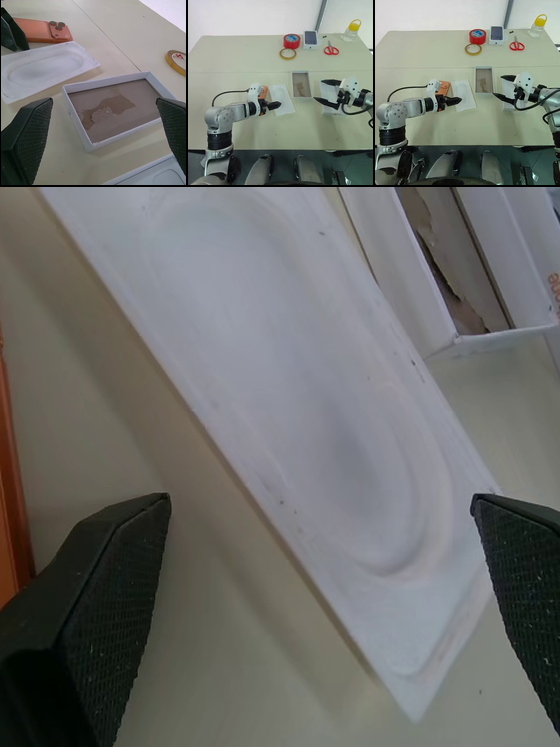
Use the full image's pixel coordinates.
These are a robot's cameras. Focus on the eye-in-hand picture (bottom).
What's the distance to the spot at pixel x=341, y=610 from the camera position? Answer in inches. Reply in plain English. The spot at pixel x=341, y=610 has a depth from the camera of 4.8 in.
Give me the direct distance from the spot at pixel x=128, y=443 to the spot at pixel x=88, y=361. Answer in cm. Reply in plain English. The real-world distance between the spot at pixel x=128, y=443 and the spot at pixel x=88, y=361 is approximately 2.0 cm.
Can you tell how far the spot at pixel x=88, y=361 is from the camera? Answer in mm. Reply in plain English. In this image, the depth of the spot at pixel x=88, y=361 is roughly 102 mm.
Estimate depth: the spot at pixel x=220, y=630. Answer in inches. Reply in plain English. The spot at pixel x=220, y=630 is at a depth of 4.0 in.
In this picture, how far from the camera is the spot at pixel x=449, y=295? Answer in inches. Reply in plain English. The range from the camera to the spot at pixel x=449, y=295 is 7.9 in.
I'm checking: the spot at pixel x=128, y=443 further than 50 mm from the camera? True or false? True.
